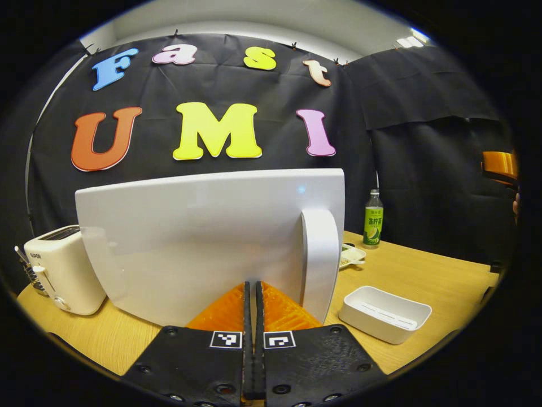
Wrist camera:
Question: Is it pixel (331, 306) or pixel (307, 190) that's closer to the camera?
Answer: pixel (307, 190)

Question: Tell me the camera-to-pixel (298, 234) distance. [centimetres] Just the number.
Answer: 14.1

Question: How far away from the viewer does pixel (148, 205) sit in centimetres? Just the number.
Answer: 12.6

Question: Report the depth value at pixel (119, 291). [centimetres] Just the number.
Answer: 13.7

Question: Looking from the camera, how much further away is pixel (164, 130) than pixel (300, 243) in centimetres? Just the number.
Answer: 40.9

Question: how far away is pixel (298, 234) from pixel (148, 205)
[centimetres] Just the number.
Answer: 12.7

